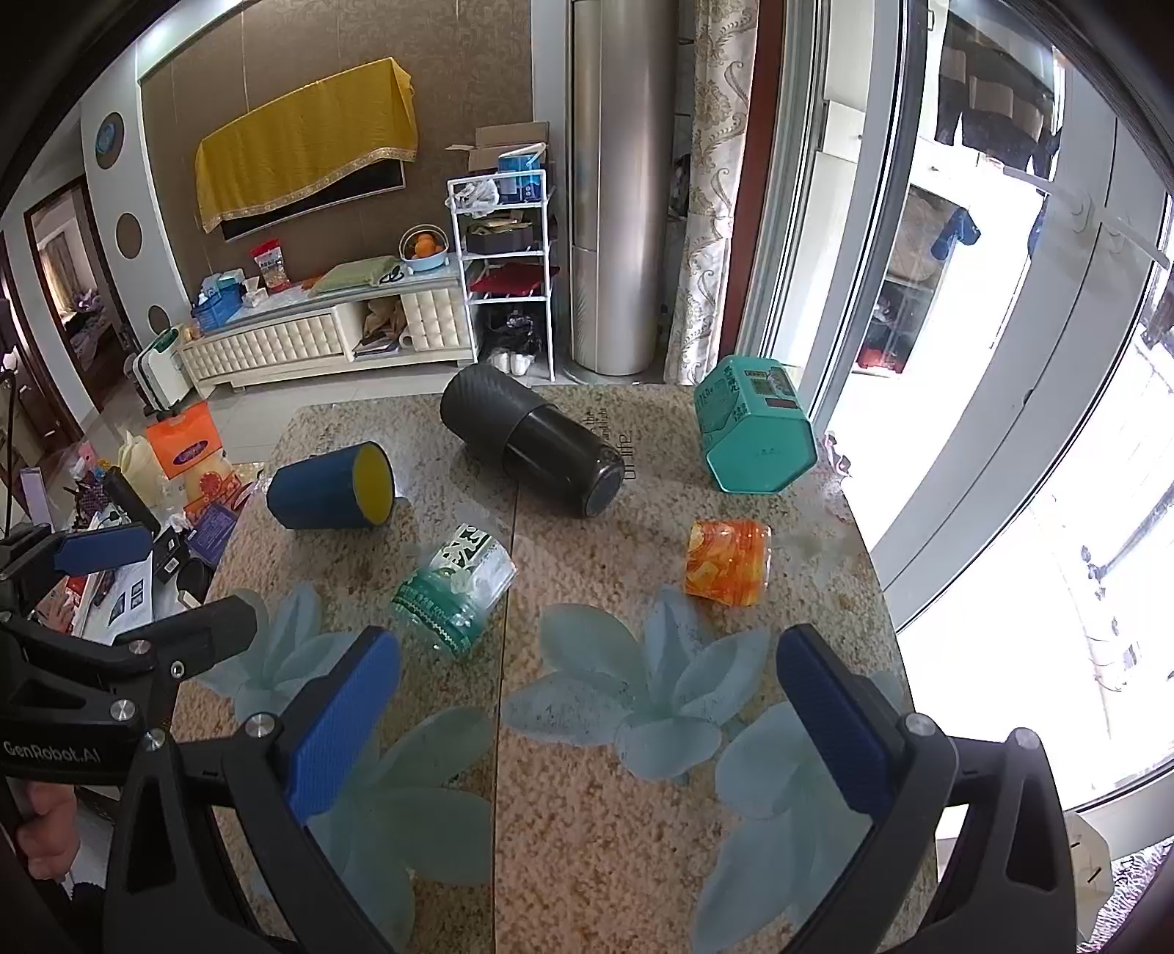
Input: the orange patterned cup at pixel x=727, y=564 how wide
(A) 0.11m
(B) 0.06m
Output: B
